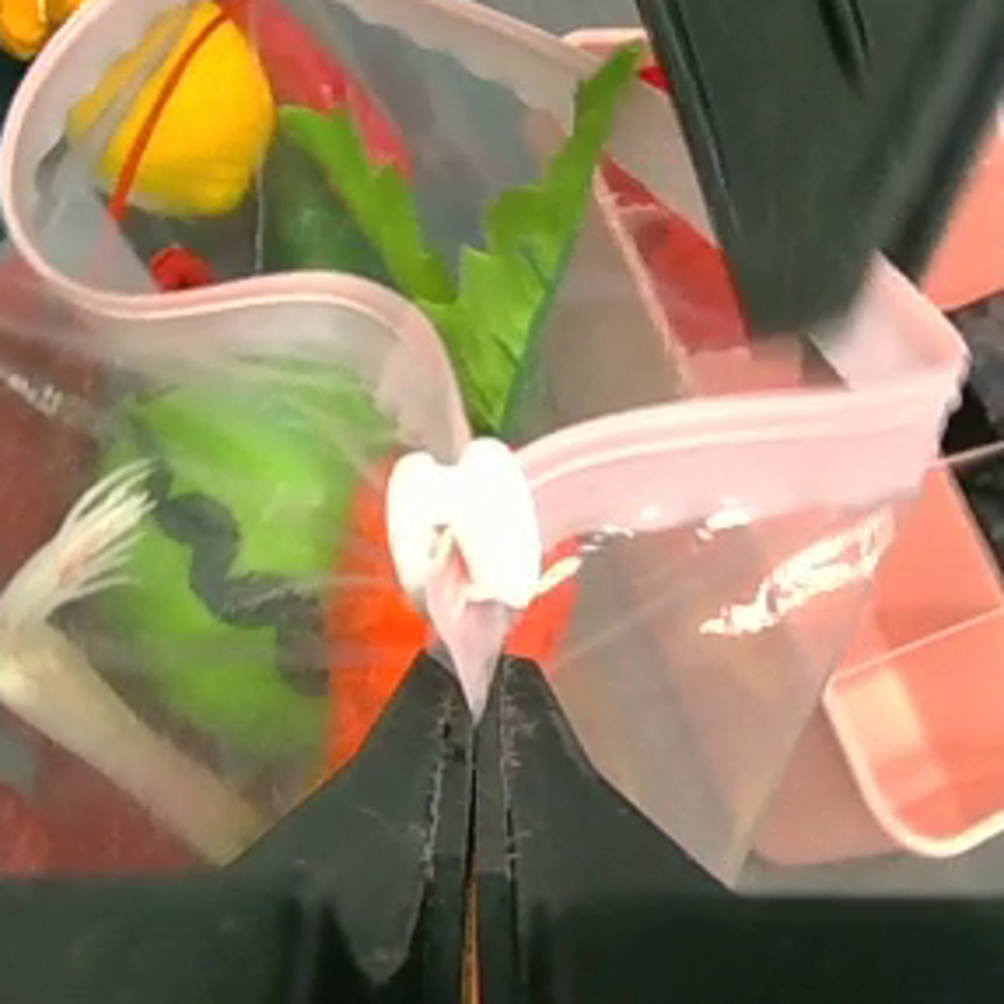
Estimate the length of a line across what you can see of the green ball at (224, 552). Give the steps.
Real size ≈ 5.0 cm
Edge pixels: (186, 720), (267, 365)
Apparent size = √((267 − 186)² + (720 − 365)²) = 364 px
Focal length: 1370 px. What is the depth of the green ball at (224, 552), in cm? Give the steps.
Depth = focal length × real size / apparent size = 1370 × 5.0 / 364 = 18.8 cm
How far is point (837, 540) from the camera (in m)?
0.163
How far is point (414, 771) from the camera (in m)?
0.106
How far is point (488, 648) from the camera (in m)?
0.127
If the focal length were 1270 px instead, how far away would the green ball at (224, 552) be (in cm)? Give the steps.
Depth = focal length × real size / apparent size = 1270 × 5.0 / 364 = 17.4 cm
